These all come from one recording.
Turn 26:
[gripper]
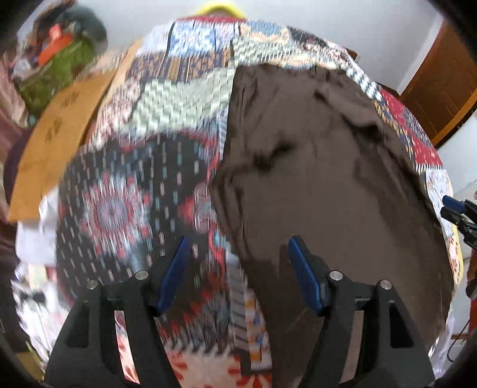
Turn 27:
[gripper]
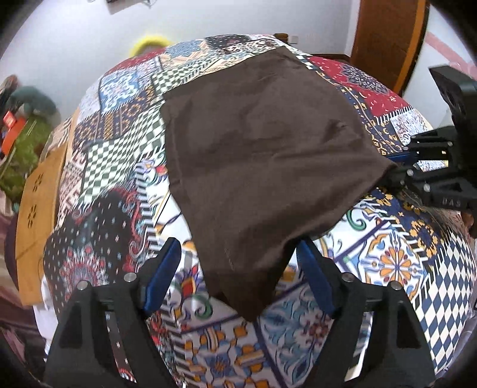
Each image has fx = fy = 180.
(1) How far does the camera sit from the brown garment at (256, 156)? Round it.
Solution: 17 cm
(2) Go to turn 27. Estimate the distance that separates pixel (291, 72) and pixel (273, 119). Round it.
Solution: 13 cm
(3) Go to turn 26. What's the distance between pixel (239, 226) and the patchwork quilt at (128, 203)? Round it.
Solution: 13 cm
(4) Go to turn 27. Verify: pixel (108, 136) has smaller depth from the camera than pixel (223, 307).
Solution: no
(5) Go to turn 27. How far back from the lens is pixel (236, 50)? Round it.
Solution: 46 cm
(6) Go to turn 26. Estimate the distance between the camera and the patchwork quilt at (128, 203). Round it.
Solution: 18 cm
